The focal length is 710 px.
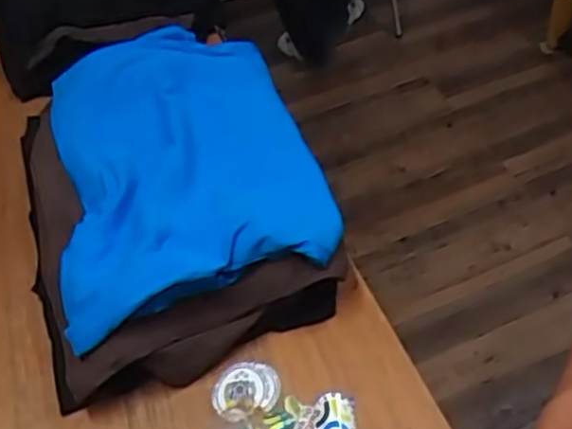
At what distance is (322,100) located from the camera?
2.334 meters

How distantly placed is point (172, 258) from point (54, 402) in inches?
8.03

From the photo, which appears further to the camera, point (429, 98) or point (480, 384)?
point (429, 98)

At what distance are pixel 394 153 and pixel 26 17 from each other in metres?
1.249

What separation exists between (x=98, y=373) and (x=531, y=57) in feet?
6.906

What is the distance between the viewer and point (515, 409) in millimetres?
1569

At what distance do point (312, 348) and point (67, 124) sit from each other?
0.475m

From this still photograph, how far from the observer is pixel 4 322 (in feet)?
2.927

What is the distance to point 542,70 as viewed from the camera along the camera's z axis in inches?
93.30

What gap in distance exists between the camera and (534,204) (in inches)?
77.31

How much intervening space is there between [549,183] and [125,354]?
155.5 centimetres

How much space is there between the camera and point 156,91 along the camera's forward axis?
3.535 ft

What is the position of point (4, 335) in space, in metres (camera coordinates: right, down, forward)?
(-0.327, 0.139, 0.885)

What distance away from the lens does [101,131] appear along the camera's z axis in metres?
1.006

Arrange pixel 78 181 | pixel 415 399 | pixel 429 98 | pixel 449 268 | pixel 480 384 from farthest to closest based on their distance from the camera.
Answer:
pixel 429 98 → pixel 449 268 → pixel 480 384 → pixel 78 181 → pixel 415 399

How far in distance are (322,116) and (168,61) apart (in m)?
1.200

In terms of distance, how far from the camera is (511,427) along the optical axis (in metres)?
1.542

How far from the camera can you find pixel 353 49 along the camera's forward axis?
8.116ft

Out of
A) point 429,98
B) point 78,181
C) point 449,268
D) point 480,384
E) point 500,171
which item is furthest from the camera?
point 429,98

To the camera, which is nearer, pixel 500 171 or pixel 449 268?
pixel 449 268

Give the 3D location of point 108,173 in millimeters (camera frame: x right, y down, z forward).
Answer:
(-229, -55, 951)

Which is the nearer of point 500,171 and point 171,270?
point 171,270

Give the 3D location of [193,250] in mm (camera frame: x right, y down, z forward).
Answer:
(-101, 38, 813)
